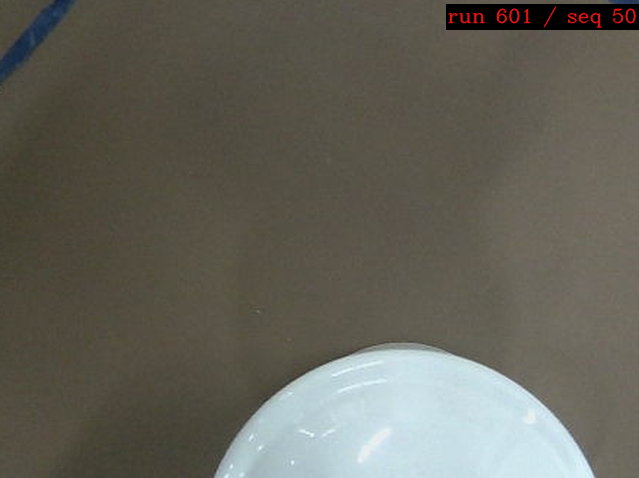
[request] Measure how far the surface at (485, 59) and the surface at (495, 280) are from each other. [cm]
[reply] approx. 10 centimetres
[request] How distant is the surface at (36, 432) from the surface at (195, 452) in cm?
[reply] approx. 7 centimetres
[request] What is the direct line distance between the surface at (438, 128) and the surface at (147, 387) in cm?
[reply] approx. 17 centimetres
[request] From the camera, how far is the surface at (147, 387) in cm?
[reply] approx. 30 centimetres
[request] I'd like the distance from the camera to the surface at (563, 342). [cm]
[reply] approx. 28 centimetres
